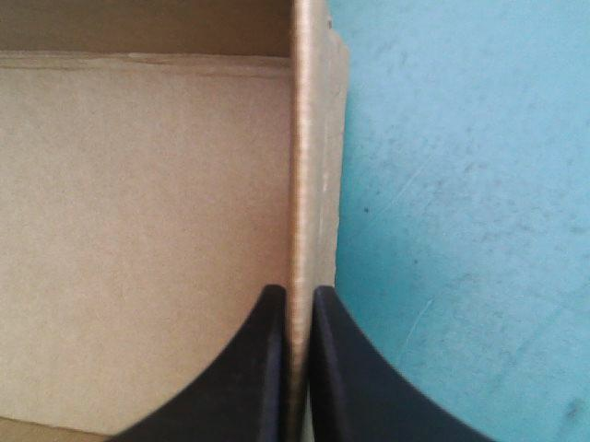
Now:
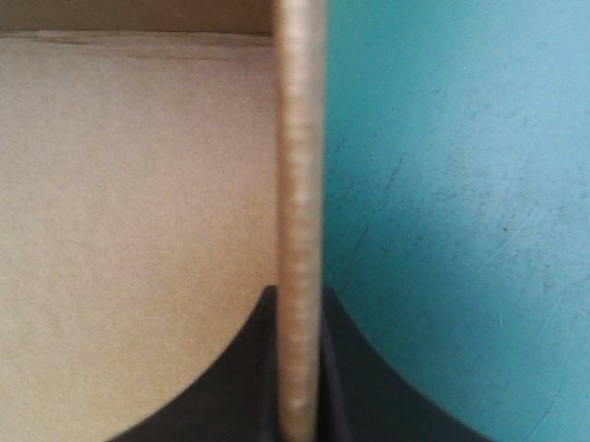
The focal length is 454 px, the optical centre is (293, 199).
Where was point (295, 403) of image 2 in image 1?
moved
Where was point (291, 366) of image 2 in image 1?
moved
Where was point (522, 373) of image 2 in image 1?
hidden
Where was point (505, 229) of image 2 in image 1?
[366, 208]
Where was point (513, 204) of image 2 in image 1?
[377, 174]
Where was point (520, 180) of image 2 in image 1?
[389, 138]
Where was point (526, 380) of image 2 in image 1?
hidden
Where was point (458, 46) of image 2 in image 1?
out of view
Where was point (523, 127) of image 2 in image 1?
[398, 60]
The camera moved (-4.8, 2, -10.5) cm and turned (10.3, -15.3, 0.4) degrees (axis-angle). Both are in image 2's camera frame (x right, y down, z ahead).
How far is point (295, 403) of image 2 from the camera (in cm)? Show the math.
In image 1: it moved, so can't triangulate
Depth by eye ≈ 8.3 cm
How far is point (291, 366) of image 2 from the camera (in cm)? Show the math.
In image 1: it moved, so can't triangulate
Depth by eye ≈ 8.3 cm
